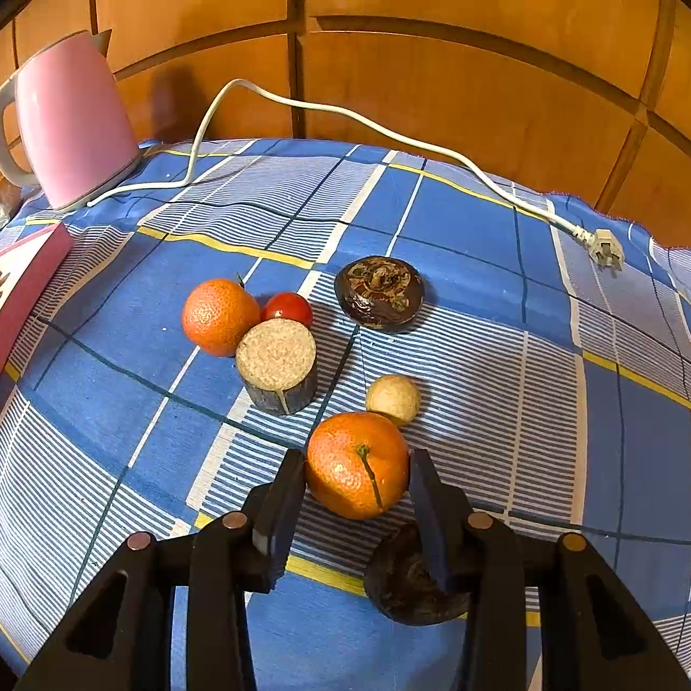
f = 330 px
### Is a right pan the correct fix for the cloth at (600, 404) being off-centre?
Yes

### If the pale round fruit at (394, 394) and the small red fruit at (287, 305) were swept rightward together in the camera's view, which of the small red fruit at (287, 305) or the pale round fruit at (394, 394) would be at the back, liable to be bumped from behind?
The small red fruit

### Would a line sliding down from the top of the photo reach the cut dark cylinder at (276, 356) before the orange at (358, 469)?
Yes

